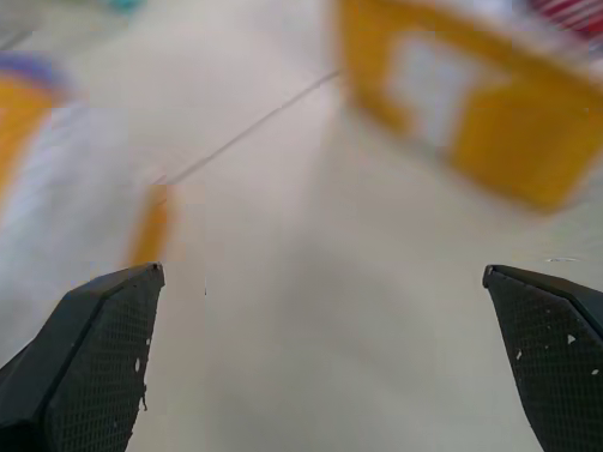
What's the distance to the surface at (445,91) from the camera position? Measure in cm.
23.0 cm.

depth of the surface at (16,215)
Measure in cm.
18.4 cm.

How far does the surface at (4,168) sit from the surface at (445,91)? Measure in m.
0.202 m.

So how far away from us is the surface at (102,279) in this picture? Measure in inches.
3.3 in.

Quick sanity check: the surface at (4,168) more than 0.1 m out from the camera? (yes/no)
Yes.

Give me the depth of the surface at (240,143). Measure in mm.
294 mm.

